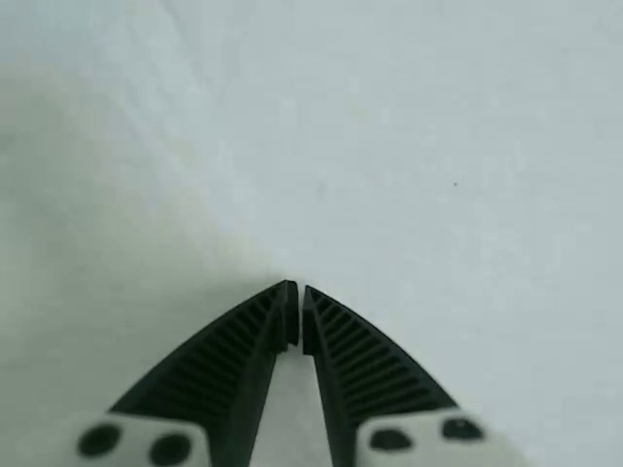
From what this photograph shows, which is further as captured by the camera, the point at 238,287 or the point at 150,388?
the point at 238,287

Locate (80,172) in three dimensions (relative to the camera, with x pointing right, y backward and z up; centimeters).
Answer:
(-6.7, -12.2, 1.7)

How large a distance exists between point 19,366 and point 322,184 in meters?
0.104

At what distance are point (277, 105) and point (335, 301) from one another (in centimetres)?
5.5

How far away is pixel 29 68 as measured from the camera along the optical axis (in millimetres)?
118

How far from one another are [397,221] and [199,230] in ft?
0.184

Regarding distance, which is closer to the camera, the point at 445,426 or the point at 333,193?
the point at 445,426

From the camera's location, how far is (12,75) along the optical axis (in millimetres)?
119

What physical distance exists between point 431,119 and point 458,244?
36mm

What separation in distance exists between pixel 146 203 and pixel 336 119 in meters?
0.058

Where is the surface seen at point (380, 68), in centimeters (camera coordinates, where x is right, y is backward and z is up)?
(1.6, -11.9, 4.5)

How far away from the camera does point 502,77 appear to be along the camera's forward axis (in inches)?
4.69

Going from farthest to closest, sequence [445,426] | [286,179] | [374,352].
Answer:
[286,179]
[374,352]
[445,426]

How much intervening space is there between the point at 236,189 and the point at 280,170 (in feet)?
0.045

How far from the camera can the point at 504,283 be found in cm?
12.7

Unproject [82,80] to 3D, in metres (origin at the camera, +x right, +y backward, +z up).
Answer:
(-0.065, -0.119, 0.041)

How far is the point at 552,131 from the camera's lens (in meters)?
0.121

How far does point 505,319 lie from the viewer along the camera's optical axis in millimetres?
128

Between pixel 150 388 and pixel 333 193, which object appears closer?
pixel 150 388

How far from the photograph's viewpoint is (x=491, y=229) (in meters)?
0.125

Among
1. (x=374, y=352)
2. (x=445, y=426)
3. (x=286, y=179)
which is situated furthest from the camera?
(x=286, y=179)

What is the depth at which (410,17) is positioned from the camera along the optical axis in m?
0.117

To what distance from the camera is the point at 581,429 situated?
132 mm
